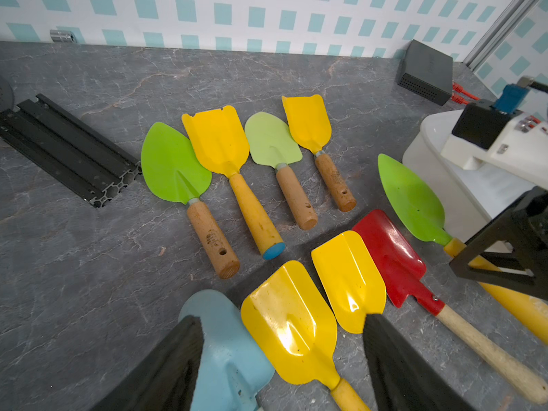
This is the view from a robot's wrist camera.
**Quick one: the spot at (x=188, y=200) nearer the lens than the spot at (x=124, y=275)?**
No.

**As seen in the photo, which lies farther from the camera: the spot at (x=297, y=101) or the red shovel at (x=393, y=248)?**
The spot at (x=297, y=101).

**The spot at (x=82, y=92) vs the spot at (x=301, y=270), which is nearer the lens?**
The spot at (x=301, y=270).

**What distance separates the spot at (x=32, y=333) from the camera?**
19.0 cm.

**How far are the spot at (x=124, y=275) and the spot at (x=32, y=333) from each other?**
6.9 cm.

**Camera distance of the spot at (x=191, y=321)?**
9.0 cm.

